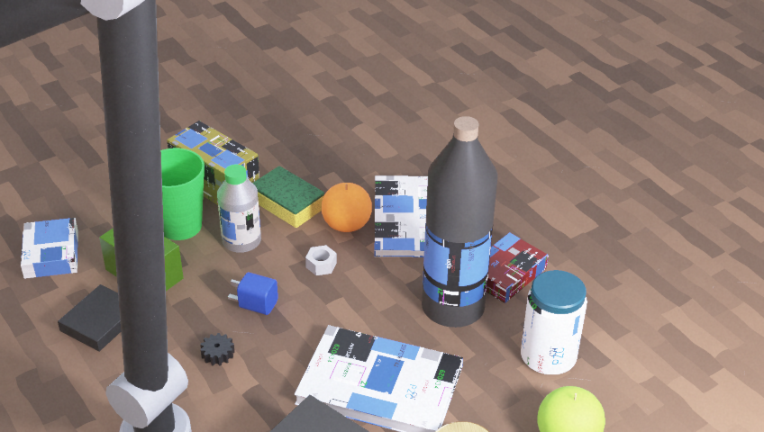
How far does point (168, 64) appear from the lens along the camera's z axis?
2.046 meters

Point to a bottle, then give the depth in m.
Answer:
[239, 211], 1.625 m

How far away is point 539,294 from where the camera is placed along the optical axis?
1.436 meters

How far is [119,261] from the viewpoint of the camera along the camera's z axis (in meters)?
1.167

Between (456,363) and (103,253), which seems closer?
(456,363)

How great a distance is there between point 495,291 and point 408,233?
0.167 m

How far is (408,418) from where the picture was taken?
1.423 meters

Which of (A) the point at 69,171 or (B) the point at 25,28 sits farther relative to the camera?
(A) the point at 69,171

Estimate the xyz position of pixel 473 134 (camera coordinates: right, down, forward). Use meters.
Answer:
(0.111, -0.099, 1.392)

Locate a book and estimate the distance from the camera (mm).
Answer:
(400,216), 1721 mm

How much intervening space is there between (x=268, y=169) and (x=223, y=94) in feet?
0.744

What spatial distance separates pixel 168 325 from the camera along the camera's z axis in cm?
156.5

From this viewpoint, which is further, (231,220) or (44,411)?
(231,220)

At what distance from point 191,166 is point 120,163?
624 mm

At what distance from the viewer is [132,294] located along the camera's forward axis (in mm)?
1193

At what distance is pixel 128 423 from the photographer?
54.84 inches

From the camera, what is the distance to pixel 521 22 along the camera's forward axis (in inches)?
85.32

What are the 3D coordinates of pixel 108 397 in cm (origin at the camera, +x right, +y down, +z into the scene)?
(-31.7, 21.0, 133.5)

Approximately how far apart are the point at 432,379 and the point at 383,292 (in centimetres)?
18.7
